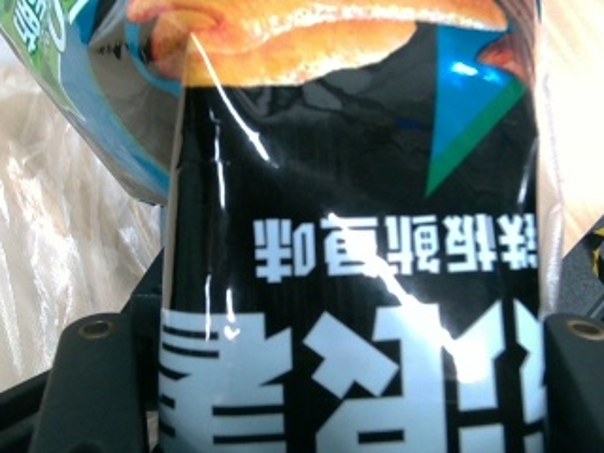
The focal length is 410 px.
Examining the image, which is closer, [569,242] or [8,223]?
[8,223]

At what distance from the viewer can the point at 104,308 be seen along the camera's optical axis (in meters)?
0.192

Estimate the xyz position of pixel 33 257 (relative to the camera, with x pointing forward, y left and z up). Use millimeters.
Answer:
(184, 125, -15)

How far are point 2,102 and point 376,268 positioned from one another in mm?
207

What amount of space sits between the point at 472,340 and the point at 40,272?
192 millimetres

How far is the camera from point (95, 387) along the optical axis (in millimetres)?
60

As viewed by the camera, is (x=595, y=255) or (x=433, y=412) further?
(x=595, y=255)

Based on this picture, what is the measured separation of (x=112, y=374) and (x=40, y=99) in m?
0.180

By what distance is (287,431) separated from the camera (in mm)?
58

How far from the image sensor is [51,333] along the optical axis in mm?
182

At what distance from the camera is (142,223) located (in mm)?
202

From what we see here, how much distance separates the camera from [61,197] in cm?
19.1

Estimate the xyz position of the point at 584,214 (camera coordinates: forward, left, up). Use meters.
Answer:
(0.299, -0.199, 0.009)

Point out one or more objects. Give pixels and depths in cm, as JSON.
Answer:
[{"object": "black snack packet", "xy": [353, 284], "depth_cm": 5.8}]

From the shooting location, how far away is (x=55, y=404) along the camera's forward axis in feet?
0.184

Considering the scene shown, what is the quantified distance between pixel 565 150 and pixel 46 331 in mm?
342

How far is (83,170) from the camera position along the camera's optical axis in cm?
19.5
